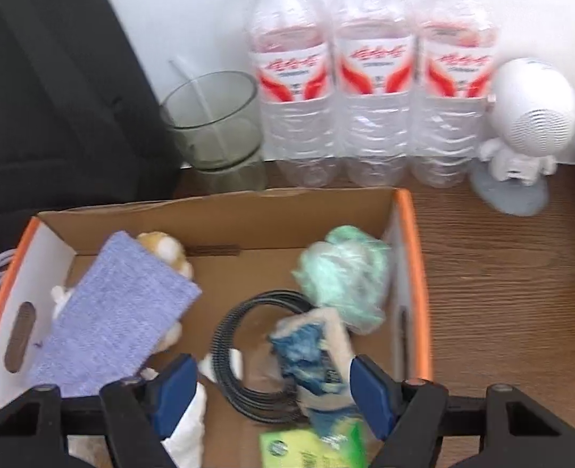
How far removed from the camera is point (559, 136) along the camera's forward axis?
256mm

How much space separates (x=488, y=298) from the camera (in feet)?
0.918

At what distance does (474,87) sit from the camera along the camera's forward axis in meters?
0.256

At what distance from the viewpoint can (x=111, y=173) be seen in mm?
292

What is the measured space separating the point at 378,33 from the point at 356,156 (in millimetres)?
114

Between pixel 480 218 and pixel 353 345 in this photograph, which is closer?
pixel 353 345

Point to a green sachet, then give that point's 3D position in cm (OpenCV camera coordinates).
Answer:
(305,452), at (1.2, 13.2, 21.5)

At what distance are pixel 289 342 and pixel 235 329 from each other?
58 millimetres

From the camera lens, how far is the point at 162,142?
37.1cm

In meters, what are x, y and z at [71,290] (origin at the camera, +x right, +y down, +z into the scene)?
(-0.178, 0.044, 0.289)

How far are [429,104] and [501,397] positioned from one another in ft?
0.827

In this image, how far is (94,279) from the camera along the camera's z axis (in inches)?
10.57

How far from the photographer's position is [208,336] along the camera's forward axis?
0.296m

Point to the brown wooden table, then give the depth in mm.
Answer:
[512, 289], 280 mm

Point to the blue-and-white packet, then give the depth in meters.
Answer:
(316, 358), 0.225 meters

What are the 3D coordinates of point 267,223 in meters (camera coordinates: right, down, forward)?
(-0.016, -0.008, 0.308)

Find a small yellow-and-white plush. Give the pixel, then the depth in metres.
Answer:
[166, 250], 0.288 metres

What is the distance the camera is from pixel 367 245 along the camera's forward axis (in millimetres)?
264

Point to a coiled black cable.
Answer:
[241, 354]

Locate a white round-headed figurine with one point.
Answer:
(526, 119)

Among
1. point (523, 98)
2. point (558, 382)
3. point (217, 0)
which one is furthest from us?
point (217, 0)

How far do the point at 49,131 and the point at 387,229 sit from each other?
0.877ft

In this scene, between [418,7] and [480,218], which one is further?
[480,218]
